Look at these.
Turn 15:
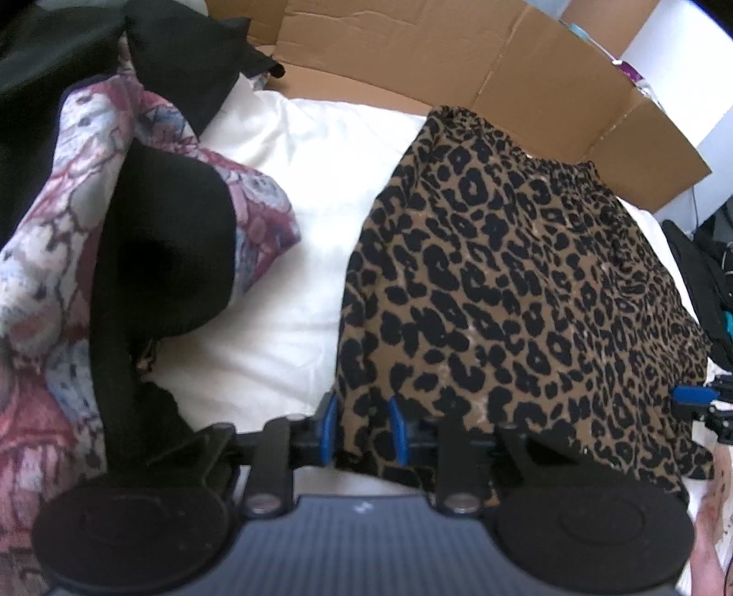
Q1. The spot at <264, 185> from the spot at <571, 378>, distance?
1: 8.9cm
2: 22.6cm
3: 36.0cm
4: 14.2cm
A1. 2

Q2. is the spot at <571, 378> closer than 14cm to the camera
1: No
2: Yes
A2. 1

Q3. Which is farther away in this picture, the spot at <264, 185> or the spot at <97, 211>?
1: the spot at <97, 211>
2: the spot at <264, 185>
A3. 2

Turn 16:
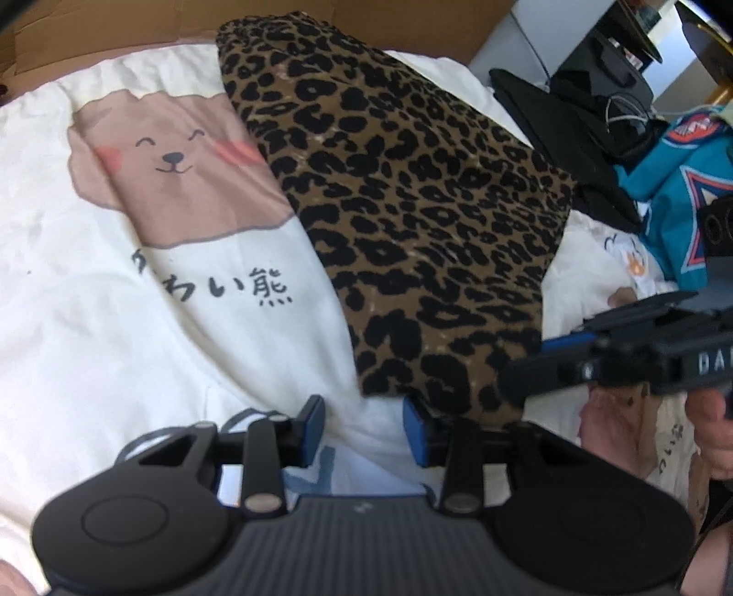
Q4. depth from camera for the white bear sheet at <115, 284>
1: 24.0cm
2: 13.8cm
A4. 2

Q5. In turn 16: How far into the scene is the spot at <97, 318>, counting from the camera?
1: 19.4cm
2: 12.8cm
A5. 2

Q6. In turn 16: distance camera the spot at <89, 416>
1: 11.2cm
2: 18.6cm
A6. 1

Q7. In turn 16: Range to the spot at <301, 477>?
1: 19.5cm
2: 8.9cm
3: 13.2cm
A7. 3

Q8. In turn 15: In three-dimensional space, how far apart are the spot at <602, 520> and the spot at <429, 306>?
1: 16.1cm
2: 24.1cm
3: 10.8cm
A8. 1

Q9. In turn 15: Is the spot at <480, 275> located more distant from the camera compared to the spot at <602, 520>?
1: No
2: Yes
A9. 2

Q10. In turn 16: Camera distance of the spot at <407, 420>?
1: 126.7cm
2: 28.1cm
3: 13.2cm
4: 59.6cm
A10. 3

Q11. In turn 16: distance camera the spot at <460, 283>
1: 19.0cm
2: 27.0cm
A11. 1

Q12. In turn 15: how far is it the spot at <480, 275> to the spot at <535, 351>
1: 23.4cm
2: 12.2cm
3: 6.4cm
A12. 3

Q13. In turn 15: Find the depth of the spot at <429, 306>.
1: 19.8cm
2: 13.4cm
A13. 1

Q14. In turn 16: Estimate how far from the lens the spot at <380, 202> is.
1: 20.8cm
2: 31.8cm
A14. 1

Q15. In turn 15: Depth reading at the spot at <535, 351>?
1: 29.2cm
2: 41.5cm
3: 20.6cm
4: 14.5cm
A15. 3

